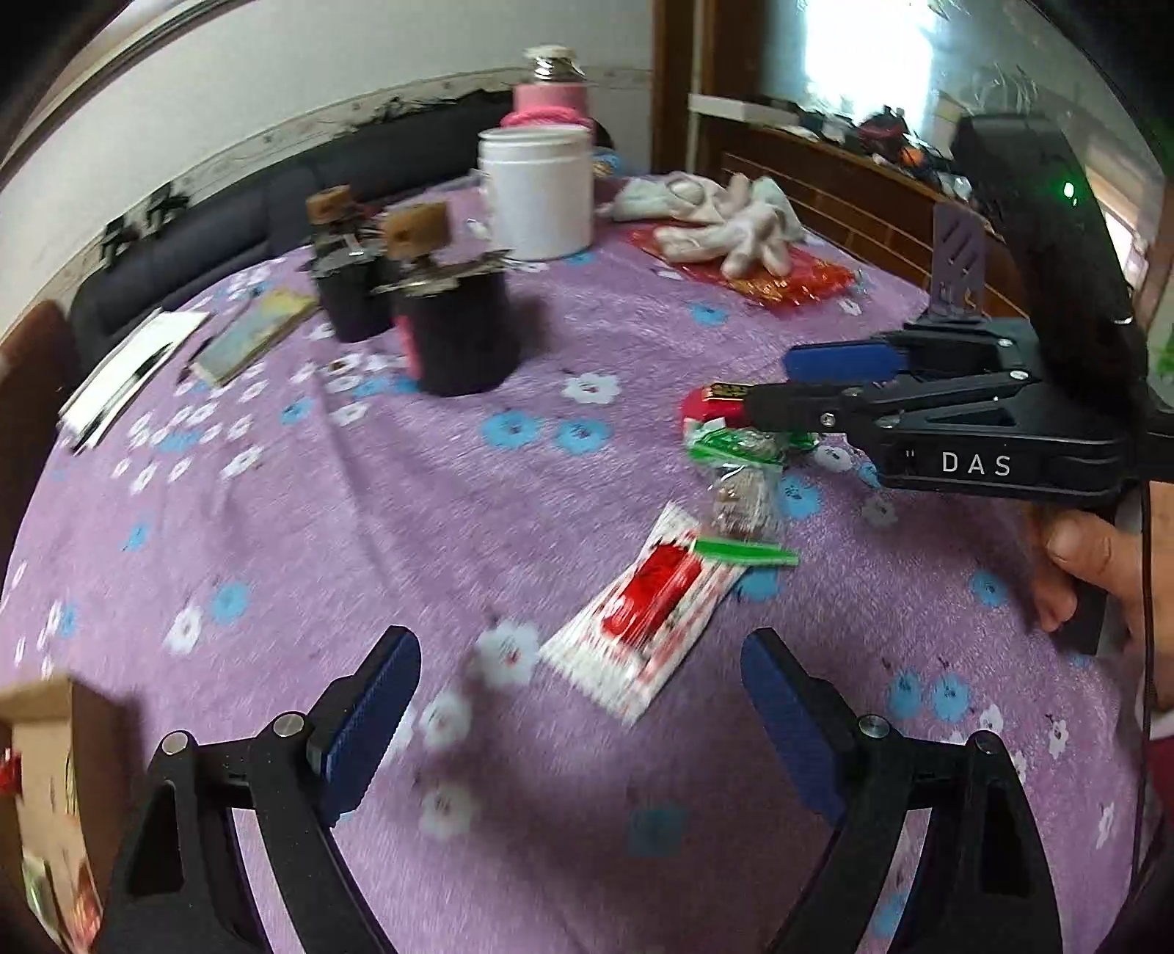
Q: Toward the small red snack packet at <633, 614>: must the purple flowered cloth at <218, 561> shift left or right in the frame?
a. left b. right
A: b
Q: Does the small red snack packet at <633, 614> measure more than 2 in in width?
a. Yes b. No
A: b
